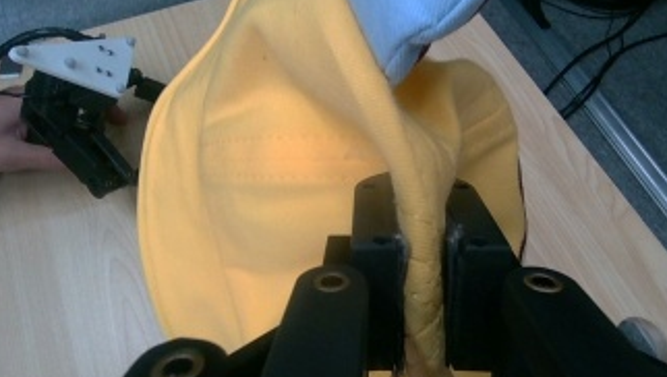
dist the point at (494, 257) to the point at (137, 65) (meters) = 0.52
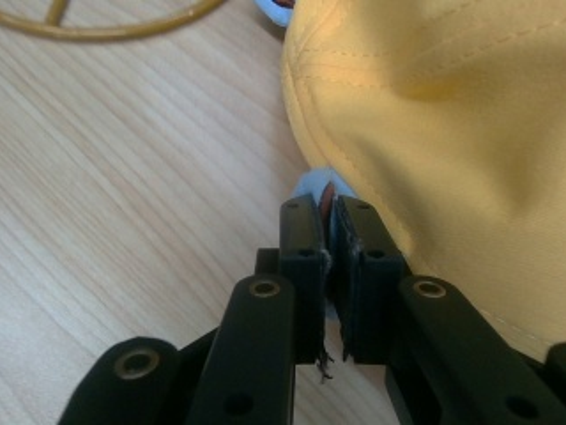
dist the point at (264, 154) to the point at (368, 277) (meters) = 0.10
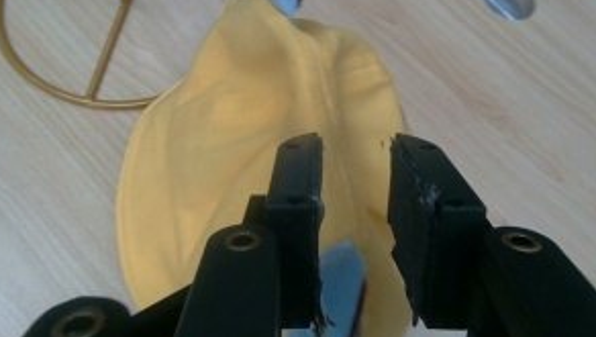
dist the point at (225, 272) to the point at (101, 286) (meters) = 0.20
